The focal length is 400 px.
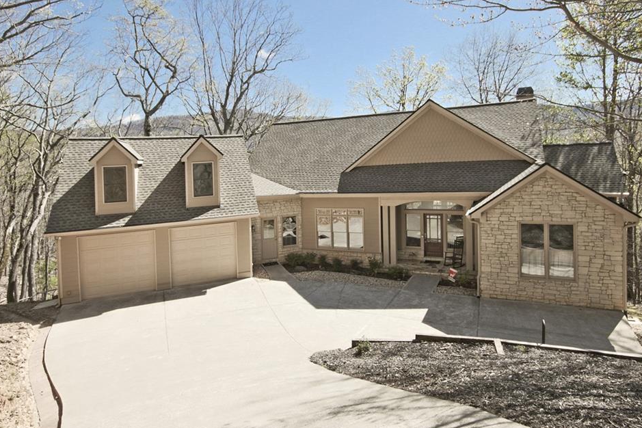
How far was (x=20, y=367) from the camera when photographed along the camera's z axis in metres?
8.15

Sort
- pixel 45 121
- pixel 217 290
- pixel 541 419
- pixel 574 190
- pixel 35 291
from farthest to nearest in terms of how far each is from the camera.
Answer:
pixel 35 291 → pixel 45 121 → pixel 217 290 → pixel 574 190 → pixel 541 419

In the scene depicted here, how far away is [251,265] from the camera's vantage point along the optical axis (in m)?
15.3

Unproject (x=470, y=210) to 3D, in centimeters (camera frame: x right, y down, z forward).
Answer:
(483, -10, 1277)

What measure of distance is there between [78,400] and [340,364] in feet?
14.7

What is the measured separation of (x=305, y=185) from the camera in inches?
716

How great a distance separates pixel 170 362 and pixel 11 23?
10.5 metres

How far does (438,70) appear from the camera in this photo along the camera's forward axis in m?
30.1

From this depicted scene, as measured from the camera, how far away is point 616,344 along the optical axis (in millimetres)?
8983

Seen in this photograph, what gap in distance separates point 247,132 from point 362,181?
17769 mm

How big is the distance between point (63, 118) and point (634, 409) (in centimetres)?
2524

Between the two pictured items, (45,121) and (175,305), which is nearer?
(175,305)

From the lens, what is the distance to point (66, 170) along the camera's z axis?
13626 millimetres

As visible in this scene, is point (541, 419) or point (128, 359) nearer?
point (541, 419)

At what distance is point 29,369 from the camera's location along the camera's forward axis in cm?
813

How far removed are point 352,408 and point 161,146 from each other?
43.9 ft

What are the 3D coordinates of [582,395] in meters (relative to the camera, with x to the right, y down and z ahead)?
(3.34, 2.32, 5.09)

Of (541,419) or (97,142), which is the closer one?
(541,419)

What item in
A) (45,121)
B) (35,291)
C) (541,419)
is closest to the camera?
(541,419)

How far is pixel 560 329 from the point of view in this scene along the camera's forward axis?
9858mm

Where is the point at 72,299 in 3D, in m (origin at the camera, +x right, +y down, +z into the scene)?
(-7.82, 2.67, 12.47)

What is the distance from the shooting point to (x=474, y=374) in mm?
6126

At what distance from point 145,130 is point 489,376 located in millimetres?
27132
